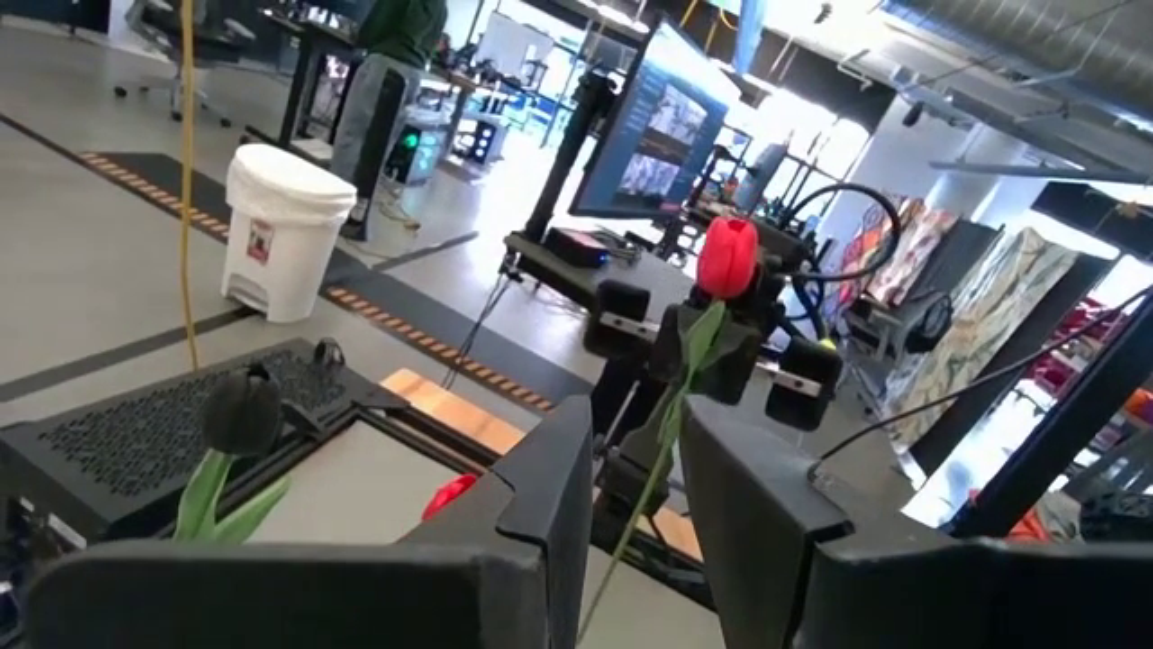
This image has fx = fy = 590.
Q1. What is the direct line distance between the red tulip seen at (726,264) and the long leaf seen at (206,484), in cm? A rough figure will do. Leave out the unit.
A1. 30

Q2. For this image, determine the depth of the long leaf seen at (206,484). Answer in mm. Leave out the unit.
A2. 291

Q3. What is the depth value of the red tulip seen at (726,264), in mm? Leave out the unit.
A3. 337

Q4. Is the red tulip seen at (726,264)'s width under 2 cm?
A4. No

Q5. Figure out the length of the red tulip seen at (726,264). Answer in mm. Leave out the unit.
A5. 47

